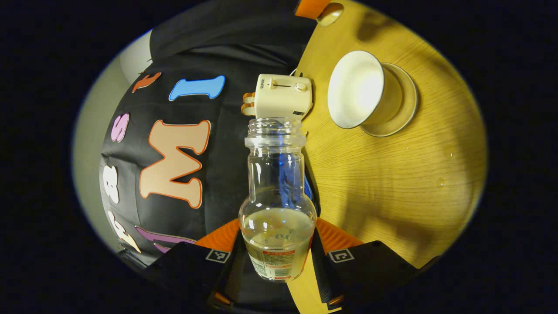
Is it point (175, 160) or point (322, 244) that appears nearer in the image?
point (322, 244)

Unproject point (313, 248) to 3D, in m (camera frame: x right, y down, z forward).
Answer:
(0.030, 0.084, 0.093)

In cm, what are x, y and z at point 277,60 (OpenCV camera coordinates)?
(-0.4, -50.3, 47.1)

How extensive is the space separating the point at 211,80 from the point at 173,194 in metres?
0.563

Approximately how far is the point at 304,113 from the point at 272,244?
13.70 inches

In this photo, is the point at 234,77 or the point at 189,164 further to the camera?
the point at 234,77

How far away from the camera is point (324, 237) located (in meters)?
0.092

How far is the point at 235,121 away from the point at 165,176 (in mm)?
348

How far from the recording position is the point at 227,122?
1.525ft

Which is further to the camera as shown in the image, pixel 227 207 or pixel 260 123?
pixel 227 207

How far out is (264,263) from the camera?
87 millimetres

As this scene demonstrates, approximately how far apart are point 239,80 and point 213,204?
57.7 centimetres

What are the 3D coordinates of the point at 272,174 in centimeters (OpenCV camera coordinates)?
(-0.3, 1.1, 9.1)

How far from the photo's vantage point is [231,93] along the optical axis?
49.0 centimetres

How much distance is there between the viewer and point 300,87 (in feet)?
0.965

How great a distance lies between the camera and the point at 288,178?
92mm

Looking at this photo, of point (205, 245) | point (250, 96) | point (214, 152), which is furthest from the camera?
point (214, 152)

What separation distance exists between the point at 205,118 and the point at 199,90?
184mm

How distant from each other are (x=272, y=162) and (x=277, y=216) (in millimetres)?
43

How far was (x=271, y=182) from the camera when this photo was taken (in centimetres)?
9.2

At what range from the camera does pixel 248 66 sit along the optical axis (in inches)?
19.12

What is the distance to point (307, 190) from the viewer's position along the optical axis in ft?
0.957

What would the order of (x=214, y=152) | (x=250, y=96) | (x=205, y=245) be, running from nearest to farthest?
(x=205, y=245) < (x=250, y=96) < (x=214, y=152)
